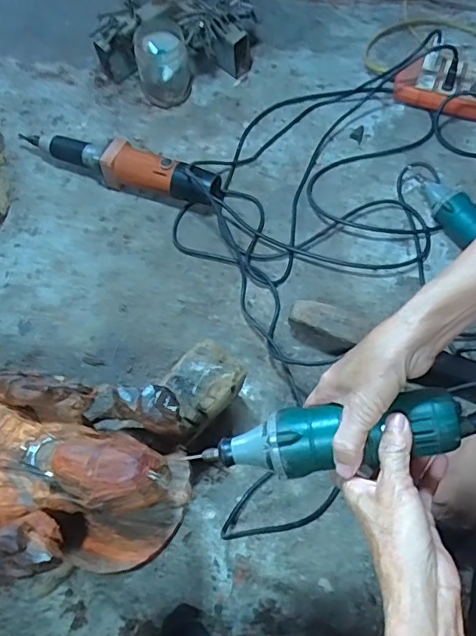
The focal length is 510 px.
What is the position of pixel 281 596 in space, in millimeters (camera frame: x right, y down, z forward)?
(51, 325, 593)

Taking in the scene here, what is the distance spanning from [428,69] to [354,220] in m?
0.37

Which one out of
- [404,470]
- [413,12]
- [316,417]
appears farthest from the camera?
[413,12]

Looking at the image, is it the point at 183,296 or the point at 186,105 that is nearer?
the point at 183,296

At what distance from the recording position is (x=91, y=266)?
825 millimetres

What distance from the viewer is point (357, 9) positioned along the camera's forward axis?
109.5 centimetres

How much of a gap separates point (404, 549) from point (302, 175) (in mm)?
705

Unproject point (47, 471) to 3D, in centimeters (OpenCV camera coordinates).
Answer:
(-17.6, 14.2, 46.9)

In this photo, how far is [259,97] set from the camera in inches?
38.79

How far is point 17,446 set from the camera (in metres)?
0.47

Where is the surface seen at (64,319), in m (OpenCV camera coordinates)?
(-0.268, 0.003, 0.783)

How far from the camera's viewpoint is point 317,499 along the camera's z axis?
0.63 m

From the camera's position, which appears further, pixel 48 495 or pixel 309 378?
pixel 309 378

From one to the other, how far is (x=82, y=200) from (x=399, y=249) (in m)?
0.55

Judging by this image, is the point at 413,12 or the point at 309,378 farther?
the point at 413,12

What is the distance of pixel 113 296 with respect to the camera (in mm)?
796

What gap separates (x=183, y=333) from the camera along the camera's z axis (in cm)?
76.2

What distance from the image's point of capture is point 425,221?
82.1 centimetres

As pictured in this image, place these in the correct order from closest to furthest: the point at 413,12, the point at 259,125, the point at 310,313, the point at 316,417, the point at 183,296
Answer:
the point at 316,417 < the point at 310,313 < the point at 183,296 < the point at 259,125 < the point at 413,12

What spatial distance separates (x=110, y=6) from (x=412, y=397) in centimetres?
112.7

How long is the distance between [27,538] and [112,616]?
0.768 ft

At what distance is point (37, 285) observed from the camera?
2.679 feet

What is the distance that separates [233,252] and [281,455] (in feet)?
1.51
